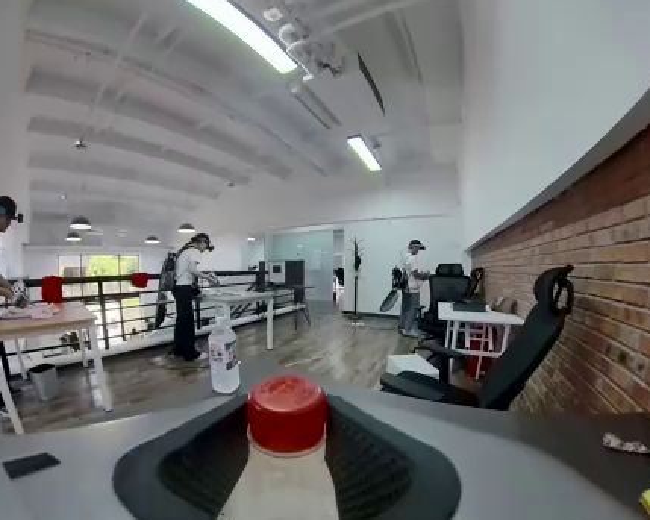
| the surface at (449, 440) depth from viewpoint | 1.1 feet |
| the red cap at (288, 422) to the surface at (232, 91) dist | 12.1 feet |
